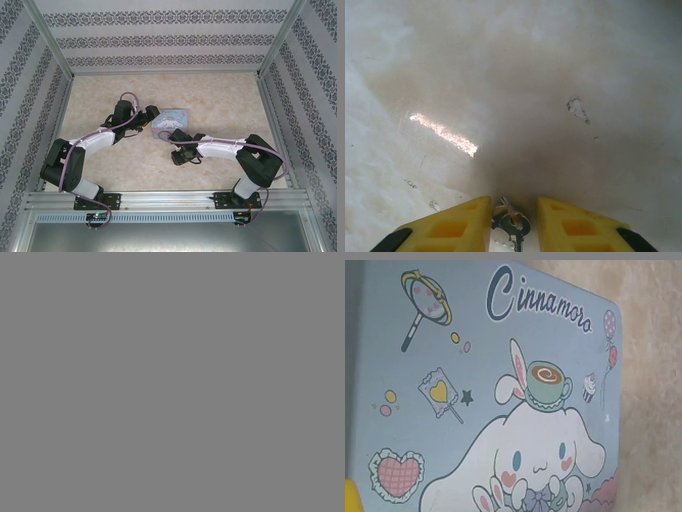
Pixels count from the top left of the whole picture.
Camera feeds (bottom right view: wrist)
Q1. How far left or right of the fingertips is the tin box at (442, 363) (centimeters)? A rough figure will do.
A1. 4 centimeters to the left.

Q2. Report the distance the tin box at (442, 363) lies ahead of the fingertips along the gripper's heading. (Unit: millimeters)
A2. 50 millimeters.

